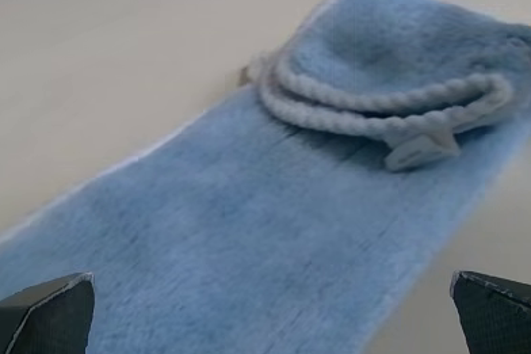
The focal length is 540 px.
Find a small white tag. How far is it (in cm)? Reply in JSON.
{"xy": [424, 148], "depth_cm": 20.1}
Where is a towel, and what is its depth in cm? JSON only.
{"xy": [249, 250], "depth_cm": 16.9}
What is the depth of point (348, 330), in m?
0.149
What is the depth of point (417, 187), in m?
0.195
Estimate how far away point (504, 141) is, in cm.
21.4
